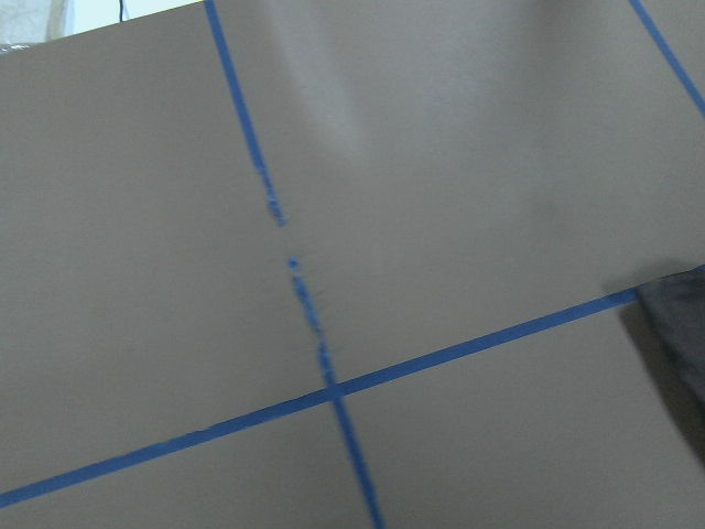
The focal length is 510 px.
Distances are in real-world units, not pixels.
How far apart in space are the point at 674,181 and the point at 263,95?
13.10 inches

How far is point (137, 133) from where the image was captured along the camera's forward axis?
426 mm

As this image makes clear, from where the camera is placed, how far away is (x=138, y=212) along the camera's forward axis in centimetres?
41.5

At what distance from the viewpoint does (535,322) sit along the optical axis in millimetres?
382

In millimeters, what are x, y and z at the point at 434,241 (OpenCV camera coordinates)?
(63, -20, 399)

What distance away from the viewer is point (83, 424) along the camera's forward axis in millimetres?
391

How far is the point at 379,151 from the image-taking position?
413 millimetres

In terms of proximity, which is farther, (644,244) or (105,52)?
(105,52)

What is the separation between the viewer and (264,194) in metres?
0.412

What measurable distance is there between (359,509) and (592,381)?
193mm

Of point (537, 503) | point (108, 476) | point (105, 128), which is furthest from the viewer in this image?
point (105, 128)

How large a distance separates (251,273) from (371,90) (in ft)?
0.586

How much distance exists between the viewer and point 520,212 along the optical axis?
39.9cm

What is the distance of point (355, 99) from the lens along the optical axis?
1.381ft

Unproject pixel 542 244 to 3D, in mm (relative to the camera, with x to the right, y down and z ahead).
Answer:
(145, -18, 393)

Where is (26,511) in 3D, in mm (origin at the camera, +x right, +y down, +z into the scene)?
(-246, 184, 383)

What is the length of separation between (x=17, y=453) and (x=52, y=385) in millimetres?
57

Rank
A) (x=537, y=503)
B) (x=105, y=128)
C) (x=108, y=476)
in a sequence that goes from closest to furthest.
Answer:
(x=537, y=503)
(x=108, y=476)
(x=105, y=128)

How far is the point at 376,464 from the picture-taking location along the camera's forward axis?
37.5 centimetres

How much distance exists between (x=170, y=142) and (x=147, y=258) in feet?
0.321

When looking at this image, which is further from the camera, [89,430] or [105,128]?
[105,128]

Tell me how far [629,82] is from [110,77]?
429 mm

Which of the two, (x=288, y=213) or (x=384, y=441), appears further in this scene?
(x=288, y=213)
